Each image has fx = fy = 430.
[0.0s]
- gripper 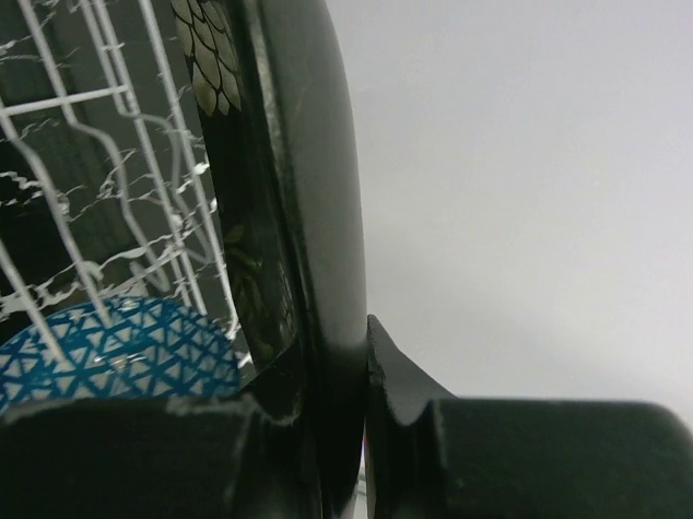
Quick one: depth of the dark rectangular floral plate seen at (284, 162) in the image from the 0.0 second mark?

8.0 centimetres

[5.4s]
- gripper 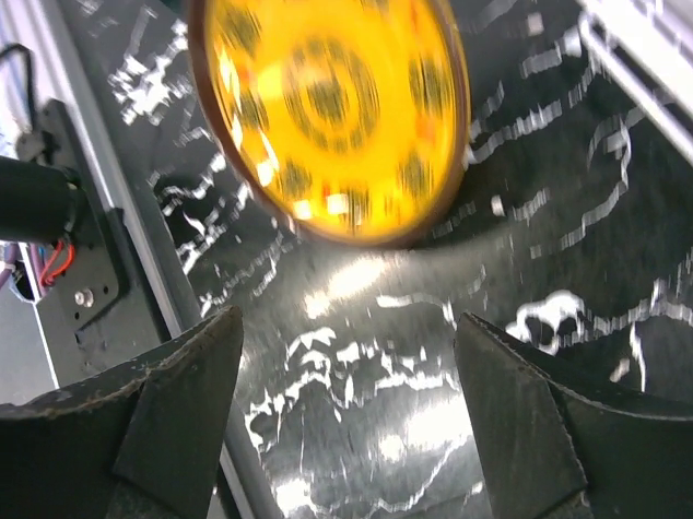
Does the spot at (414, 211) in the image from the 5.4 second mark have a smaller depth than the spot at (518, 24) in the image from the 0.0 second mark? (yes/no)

yes

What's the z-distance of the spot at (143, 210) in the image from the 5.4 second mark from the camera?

32.6 centimetres

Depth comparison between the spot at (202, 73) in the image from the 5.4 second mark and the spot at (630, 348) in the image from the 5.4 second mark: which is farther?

the spot at (202, 73) in the image from the 5.4 second mark

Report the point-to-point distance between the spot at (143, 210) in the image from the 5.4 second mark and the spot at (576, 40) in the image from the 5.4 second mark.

29.9 centimetres

